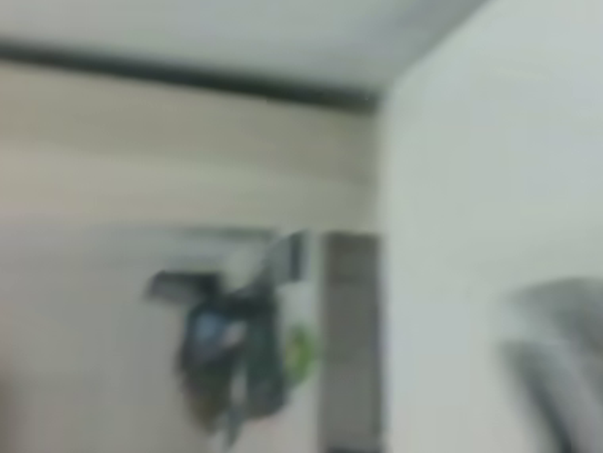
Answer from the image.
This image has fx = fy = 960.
Is it the case that the spot at (334,80) is closer to the camera than the spot at (241,30)? Answer: nope
Is it the case that the spot at (84,213) is closer to the camera than the spot at (437,429)? Answer: nope
Is it the case that the spot at (140,174) is closer to the camera than the spot at (346,340)? Answer: yep
What's the spatial distance between the spot at (84,213) and the spot at (140,174)? [inches] Answer: 2.9 inches
